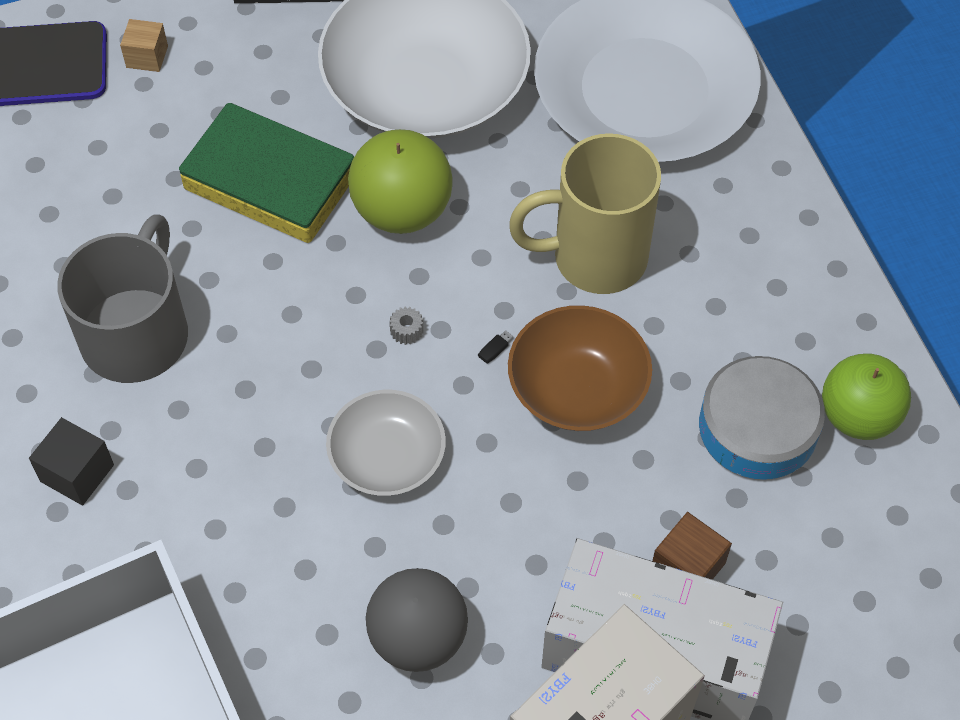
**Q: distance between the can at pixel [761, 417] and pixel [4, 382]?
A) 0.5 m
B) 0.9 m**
A) 0.5 m

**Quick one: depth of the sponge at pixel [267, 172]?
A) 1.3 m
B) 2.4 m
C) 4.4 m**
A) 1.3 m

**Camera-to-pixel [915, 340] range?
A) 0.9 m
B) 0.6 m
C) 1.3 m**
C) 1.3 m

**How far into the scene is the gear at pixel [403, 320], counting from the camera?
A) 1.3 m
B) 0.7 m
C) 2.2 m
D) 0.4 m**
A) 1.3 m

